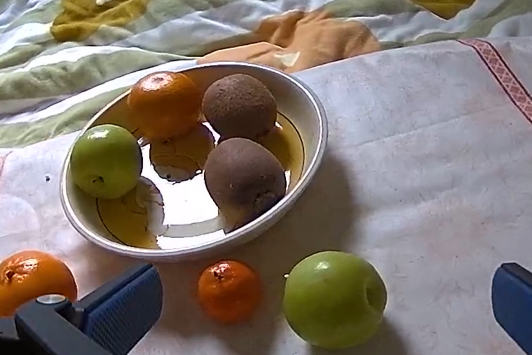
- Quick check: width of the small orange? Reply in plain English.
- Around 3.8 cm across.
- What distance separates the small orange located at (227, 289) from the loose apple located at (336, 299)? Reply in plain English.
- 6.6 cm
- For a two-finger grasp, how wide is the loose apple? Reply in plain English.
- 5.4 cm
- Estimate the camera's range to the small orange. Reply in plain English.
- Around 28.1 cm.
